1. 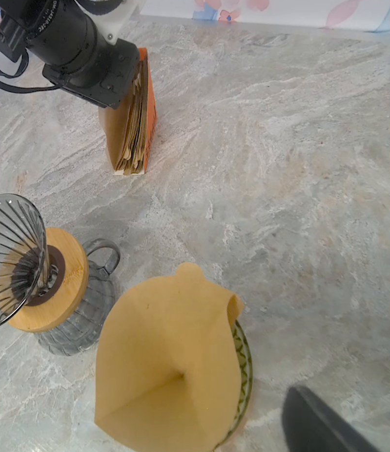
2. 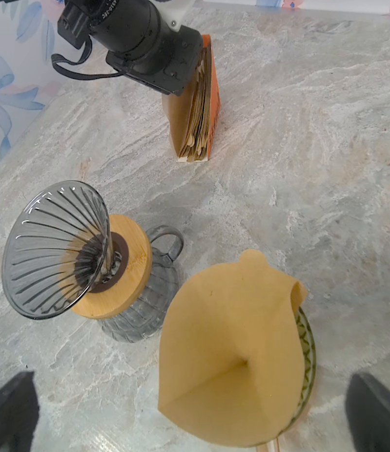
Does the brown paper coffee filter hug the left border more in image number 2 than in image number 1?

no

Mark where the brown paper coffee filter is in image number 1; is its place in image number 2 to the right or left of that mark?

right

